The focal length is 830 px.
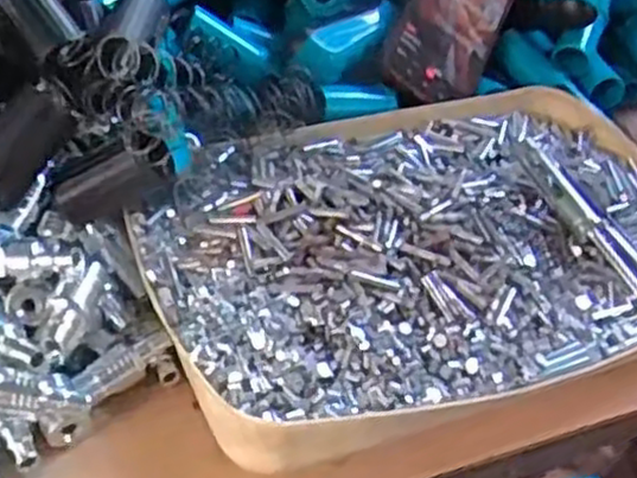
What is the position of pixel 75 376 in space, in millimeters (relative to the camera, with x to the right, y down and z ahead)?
(-122, 69, 425)

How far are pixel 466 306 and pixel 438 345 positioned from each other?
0.103 ft

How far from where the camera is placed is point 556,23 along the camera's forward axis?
63.3cm

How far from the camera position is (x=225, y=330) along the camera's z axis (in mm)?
408

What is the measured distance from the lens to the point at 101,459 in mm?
408

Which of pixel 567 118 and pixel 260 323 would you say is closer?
pixel 260 323

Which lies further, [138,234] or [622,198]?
[622,198]

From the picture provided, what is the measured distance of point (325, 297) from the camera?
42.5 cm

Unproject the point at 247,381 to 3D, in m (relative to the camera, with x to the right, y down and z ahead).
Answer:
(-0.033, 0.065, 0.386)

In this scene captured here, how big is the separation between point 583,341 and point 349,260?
0.434 ft

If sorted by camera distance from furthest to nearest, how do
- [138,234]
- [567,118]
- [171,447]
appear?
[567,118] → [138,234] → [171,447]

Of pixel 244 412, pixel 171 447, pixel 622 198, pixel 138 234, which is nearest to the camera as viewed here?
pixel 244 412

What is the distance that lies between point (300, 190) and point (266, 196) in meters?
0.020

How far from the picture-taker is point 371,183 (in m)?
0.481

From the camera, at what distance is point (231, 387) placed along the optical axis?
15.16 inches

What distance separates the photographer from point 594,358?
17.16 inches

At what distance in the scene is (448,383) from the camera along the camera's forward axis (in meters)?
0.406

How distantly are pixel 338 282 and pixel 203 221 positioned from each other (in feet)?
0.290

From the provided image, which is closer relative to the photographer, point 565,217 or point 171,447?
point 171,447

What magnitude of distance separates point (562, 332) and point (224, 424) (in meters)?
0.187

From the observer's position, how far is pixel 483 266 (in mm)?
463

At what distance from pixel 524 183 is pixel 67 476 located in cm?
31.9

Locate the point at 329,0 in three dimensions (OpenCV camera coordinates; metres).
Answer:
(0.007, -0.166, 0.576)
